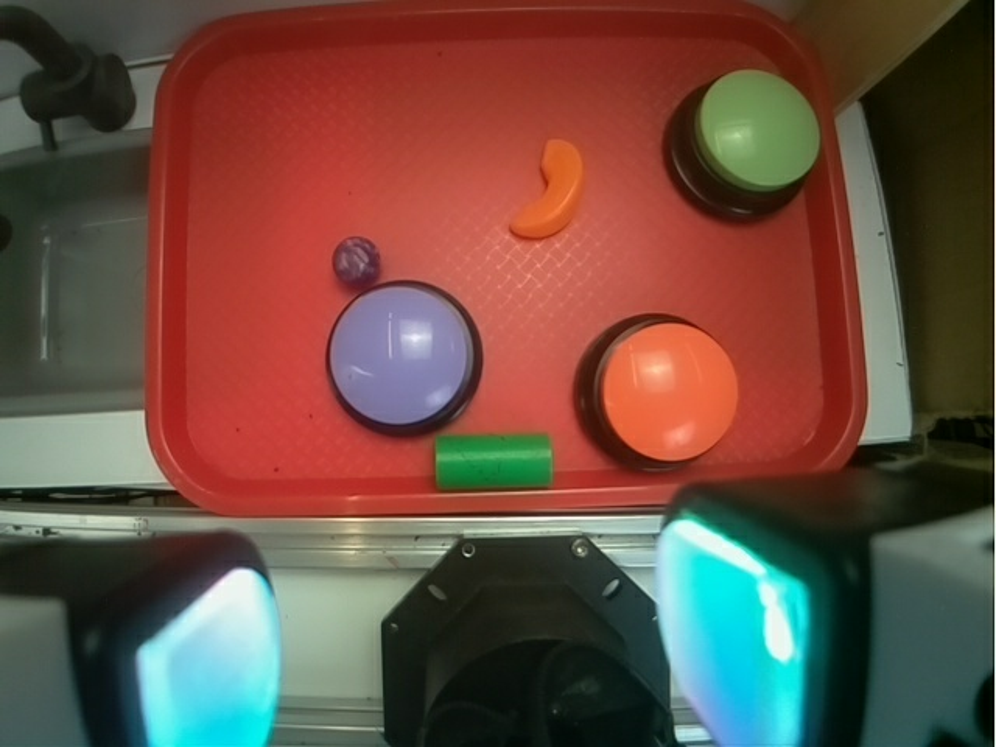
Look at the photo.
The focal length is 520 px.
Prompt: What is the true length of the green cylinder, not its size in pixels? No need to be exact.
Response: I'd guess 0.06 meters.

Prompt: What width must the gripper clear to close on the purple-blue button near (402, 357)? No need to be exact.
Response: Best guess: 0.08 meters.

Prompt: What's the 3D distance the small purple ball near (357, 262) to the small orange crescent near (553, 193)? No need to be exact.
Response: Around 0.12 meters, point to point.

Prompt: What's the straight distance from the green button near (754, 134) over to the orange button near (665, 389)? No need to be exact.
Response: The distance is about 0.15 meters.

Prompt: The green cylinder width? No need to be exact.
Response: My estimate is 0.03 meters.

